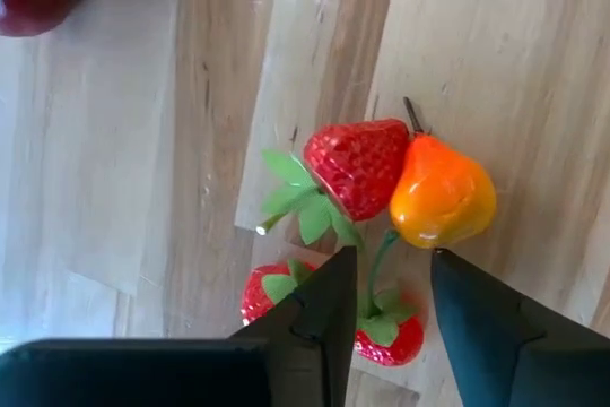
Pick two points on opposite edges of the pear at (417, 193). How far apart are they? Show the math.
Physical size ≈ 2.6 cm
Endpoints: (393, 220), (456, 152)
Size in the image = √((456 − 393)² + (220 − 152)²) = 93 px
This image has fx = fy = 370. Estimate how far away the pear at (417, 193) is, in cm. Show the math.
Distance from the camera = focal length × physical size / size in the image = 370 × 2.6 / 93 = 10.3 cm
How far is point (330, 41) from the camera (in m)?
0.130
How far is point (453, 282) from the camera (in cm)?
8.5
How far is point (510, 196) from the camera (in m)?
0.118
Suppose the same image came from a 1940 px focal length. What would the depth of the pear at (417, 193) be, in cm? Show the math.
Distance from the camera = focal length × physical size / size in the image = 1940 × 2.6 / 93 = 54.2 cm
